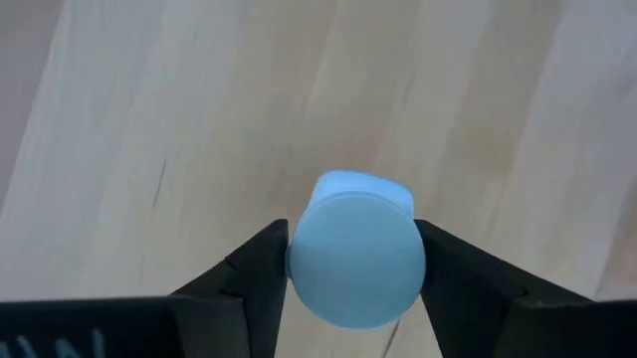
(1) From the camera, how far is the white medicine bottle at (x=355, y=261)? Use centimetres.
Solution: approximately 9.3 cm
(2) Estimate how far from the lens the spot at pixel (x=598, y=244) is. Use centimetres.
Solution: approximately 22.7 cm
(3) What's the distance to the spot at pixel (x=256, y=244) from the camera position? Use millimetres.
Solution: approximately 85 mm
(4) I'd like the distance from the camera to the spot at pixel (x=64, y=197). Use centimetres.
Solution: approximately 17.9 cm
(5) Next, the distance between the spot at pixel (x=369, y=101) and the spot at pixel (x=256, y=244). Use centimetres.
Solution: approximately 14.0 cm
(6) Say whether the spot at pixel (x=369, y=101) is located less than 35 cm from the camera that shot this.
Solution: yes
